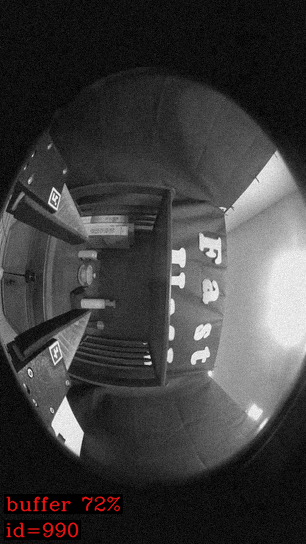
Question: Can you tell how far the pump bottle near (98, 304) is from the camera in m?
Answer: Around 0.534 m.

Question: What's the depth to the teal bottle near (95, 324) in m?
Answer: I'd say 0.515 m.

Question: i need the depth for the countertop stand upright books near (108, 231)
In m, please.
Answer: Around 0.429 m.

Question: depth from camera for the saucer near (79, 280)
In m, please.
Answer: Somewhere near 0.505 m.

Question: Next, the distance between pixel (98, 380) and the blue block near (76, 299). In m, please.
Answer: Close to 0.315 m.

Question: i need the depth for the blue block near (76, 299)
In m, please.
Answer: Estimated at 0.464 m.

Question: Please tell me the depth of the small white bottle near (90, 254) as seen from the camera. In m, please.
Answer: Approximately 0.492 m.

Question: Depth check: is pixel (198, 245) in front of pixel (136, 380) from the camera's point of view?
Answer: No

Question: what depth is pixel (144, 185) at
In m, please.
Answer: Roughly 0.312 m from the viewpoint.

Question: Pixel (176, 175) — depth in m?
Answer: It's about 0.813 m away.

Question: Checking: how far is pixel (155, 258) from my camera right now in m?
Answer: Its depth is about 0.558 m.

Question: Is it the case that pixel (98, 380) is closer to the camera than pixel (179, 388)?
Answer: Yes

